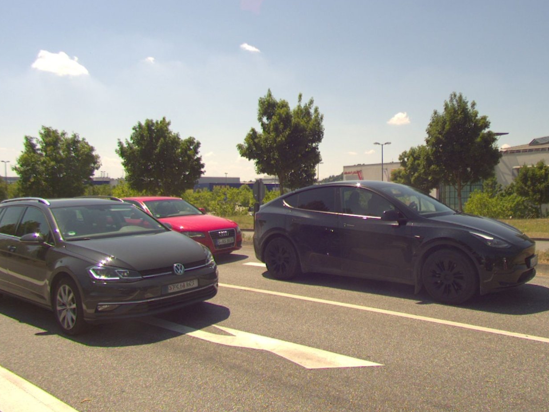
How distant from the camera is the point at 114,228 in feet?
22.4

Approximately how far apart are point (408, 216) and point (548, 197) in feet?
125

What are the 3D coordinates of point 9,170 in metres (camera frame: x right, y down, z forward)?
(-23.52, -3.15, 42.33)

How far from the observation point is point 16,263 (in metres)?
5.73

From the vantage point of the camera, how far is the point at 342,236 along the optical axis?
6625 millimetres

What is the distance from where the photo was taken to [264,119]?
2983 centimetres

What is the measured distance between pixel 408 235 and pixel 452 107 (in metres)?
24.9

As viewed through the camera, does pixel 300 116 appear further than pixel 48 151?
No

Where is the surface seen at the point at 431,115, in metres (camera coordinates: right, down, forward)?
(10.81, -6.06, 29.36)

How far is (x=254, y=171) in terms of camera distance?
99.2ft

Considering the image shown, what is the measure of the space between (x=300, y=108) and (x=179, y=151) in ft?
43.8

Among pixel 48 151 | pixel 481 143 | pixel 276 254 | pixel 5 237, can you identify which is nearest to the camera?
pixel 5 237

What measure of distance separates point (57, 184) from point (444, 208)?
140ft

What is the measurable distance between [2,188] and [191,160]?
118 feet

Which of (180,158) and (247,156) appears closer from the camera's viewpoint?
(247,156)

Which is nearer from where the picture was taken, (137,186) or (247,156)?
(247,156)

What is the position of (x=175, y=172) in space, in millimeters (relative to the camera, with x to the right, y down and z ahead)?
(-9033, -3037, 41758)

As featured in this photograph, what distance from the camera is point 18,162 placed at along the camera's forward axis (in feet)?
143

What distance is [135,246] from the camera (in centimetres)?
544

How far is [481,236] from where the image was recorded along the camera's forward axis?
542 centimetres

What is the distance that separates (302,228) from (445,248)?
7.77 ft

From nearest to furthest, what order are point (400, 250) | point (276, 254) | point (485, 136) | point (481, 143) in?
1. point (400, 250)
2. point (276, 254)
3. point (481, 143)
4. point (485, 136)

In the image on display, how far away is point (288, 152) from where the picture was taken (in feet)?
93.6
